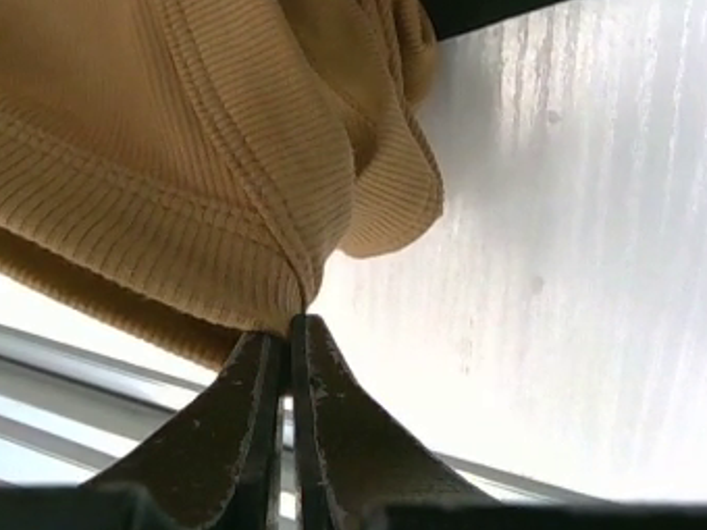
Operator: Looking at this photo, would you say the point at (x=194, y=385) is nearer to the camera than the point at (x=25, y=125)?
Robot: no
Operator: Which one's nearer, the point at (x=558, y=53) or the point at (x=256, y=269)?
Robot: point at (x=256, y=269)
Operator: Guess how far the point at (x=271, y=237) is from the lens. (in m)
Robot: 0.147
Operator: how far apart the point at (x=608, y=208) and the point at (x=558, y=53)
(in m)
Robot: 0.041
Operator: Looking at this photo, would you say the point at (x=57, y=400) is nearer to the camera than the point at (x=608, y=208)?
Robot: no
